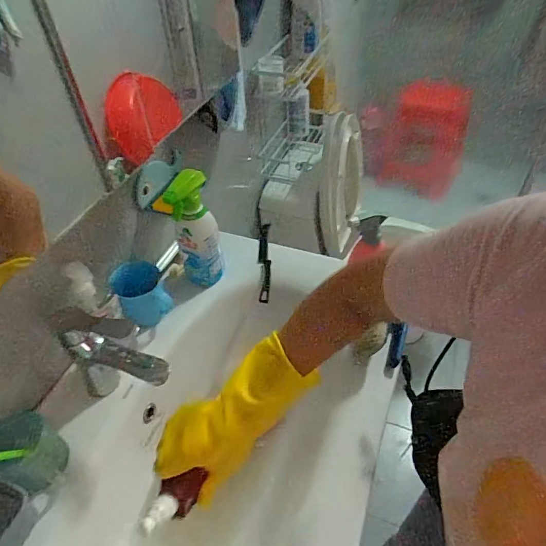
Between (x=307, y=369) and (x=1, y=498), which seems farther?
(x=1, y=498)

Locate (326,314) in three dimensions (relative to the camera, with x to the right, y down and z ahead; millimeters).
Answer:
(61, 48, 472)

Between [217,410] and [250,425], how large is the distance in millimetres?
45

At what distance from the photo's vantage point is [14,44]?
5.318 feet

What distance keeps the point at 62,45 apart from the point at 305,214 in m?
1.359

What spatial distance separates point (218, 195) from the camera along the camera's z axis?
1.358m

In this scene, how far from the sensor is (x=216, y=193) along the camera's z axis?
1357mm

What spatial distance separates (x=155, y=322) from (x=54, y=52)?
5.407ft

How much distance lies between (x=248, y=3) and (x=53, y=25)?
1.266 metres

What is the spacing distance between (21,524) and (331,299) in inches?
19.11

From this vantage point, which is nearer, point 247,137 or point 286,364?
point 286,364

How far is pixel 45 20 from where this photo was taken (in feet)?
5.605

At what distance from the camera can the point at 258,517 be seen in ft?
1.934

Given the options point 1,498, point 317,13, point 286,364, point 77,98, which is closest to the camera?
point 286,364

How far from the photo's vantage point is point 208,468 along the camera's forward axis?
47.8 cm

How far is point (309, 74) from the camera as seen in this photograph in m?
1.196

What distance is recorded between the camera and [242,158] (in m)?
1.310

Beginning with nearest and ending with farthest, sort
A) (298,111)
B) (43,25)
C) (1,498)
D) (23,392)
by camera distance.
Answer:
(1,498) < (23,392) < (298,111) < (43,25)

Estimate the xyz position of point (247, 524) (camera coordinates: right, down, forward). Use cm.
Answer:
(-3.6, 35.7, 59.0)

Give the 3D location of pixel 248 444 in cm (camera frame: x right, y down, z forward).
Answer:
(-2.8, 19.7, 47.6)

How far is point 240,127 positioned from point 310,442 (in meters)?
0.628

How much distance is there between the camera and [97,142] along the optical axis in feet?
6.830

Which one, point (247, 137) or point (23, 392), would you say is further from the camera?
point (247, 137)
